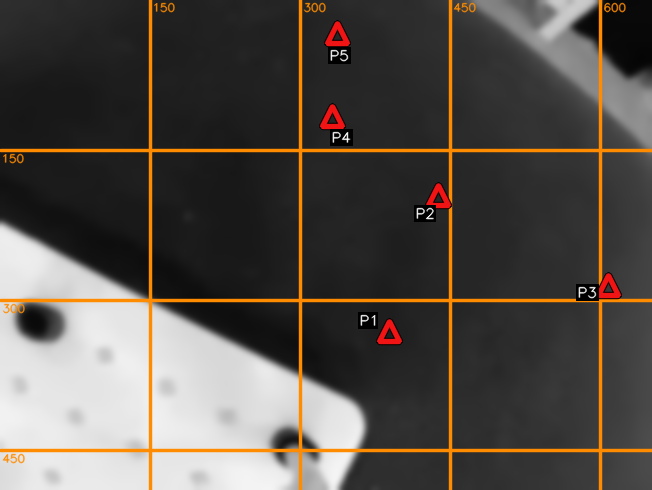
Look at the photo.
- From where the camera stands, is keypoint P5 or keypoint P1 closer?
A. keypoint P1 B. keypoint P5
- A
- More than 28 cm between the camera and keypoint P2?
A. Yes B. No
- B
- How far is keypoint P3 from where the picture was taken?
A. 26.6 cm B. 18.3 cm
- B
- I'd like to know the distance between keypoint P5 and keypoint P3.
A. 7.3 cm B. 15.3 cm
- B
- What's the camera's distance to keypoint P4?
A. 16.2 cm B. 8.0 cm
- A
